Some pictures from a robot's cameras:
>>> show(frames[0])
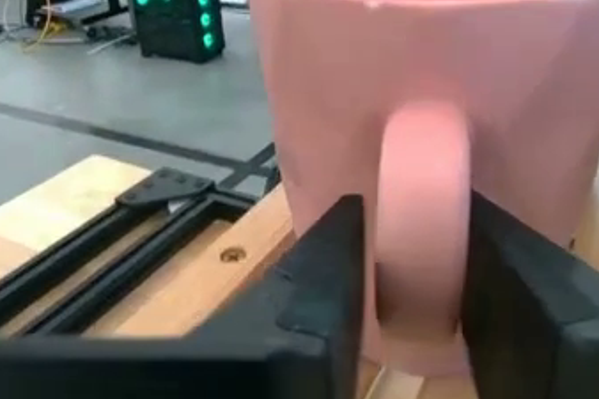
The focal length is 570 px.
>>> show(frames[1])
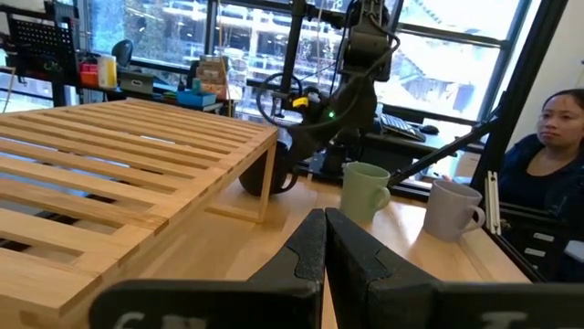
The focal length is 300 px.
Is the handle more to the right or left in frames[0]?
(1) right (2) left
(1) right
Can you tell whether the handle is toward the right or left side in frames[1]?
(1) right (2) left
(1) right
